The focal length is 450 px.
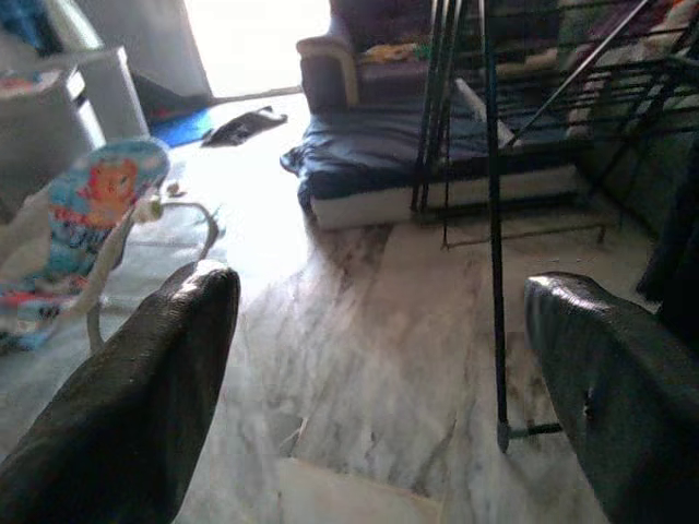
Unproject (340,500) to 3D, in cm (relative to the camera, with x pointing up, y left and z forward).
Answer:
(-43.1, 2.5, 78.8)

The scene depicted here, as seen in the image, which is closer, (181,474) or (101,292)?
(181,474)

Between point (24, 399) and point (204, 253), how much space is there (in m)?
0.575

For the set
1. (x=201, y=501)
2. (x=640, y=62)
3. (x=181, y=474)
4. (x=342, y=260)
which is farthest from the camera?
(x=342, y=260)

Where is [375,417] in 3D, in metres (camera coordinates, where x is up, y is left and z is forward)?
(-0.324, -0.043, 0.907)

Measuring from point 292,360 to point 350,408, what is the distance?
0.193 meters

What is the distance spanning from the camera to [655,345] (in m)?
0.064

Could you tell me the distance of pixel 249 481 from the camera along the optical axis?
828mm

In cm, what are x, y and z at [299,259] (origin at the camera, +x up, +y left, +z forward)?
(0.1, 16.6, 135.4)

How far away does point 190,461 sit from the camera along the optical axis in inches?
2.92

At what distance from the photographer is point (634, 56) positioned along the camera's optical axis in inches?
46.31

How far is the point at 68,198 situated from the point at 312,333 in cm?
84.3

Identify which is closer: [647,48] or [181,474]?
[181,474]

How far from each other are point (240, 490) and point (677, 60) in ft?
3.962

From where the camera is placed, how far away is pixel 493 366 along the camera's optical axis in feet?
3.196

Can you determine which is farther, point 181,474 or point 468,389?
point 468,389

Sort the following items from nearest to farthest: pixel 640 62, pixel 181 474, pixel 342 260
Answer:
pixel 181 474 → pixel 640 62 → pixel 342 260

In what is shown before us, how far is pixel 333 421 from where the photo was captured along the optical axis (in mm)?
910

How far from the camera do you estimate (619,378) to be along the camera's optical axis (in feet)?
0.223

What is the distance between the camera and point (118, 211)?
4.155 ft

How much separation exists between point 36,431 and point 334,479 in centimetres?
85.4

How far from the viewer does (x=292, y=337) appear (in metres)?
1.102

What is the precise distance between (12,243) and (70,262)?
144mm
